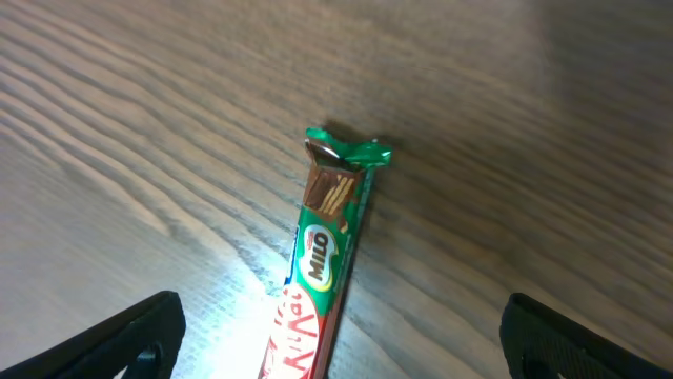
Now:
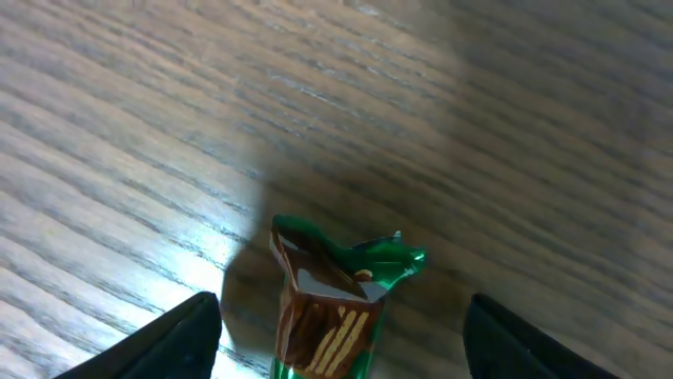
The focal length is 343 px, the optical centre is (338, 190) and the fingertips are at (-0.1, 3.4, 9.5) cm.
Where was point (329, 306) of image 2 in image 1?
[332, 174]
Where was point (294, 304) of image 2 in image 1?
[313, 172]
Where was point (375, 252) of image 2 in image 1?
[360, 149]
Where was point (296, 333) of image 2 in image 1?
[313, 189]
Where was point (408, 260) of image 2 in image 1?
[379, 154]
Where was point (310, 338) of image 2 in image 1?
[321, 192]
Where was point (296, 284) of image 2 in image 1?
[315, 163]
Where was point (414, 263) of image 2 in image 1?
[383, 159]
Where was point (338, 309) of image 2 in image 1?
[337, 176]
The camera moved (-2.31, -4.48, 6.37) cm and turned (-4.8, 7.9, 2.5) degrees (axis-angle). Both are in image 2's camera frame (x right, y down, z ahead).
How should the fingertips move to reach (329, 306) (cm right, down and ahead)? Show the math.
Match in image 1: (332, 174)
Lens distortion: small
Corrected for the turn = (332, 174) rotated by (4.8, -7.9, -2.5) degrees = (283, 146)
Disparity in y = 146 - 306 = -160 px
Pixels from centre = 146 - 190 = -44 px
Depth = (focal length * move down - pixels from centre * move ahead) / disparity = (343 * (-4.48) - (-44) * 6.37) / (-160) = (-1536.64 - (-280.28)) / (-160) = -1256.36 / (-160) = 7.9 cm
Right of the camera = (x - centre x) * depth / focal length = (329 - 338) * 7.9 / 343 = -0.2 cm
Down from the camera = (y - centre y) * depth / focal length = (306 - 190) * 7.9 / 343 = 2.7 cm
From the fingertips = (right, down, depth) - fingertips = (-0.2, 2.7, 7.9) - (-0.1, 3.4, 9.5) = (-0.1, -0.7, -1.6) cm
Is that point where the fingertips would close? maybe
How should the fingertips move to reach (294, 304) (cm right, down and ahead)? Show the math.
Match in image 1: (313, 172)
Lens distortion: small
Corrected for the turn = (313, 172) rotated by (4.8, -7.9, -2.5) degrees = (263, 144)
Disparity in y = 144 - 304 = -160 px
Pixels from centre = 144 - 190 = -46 px
Depth = (focal length * move down - pixels from centre * move ahead) / disparity = (343 * (-4.48) - (-46) * 6.37) / (-160) = (-1536.64 - (-293.02)) / (-160) = -1243.62 / (-160) = 7.8 cm
Right of the camera = (x - centre x) * depth / focal length = (294 - 338) * 7.8 / 343 = -1.0 cm
Down from the camera = (y - centre y) * depth / focal length = (304 - 190) * 7.8 / 343 = 2.6 cm
From the fingertips = (right, down, depth) - fingertips = (-1.0, 2.6, 7.8) - (-0.1, 3.4, 9.5) = (-0.9, -0.8, -1.7) cm
Is that point where the fingertips would close? maybe
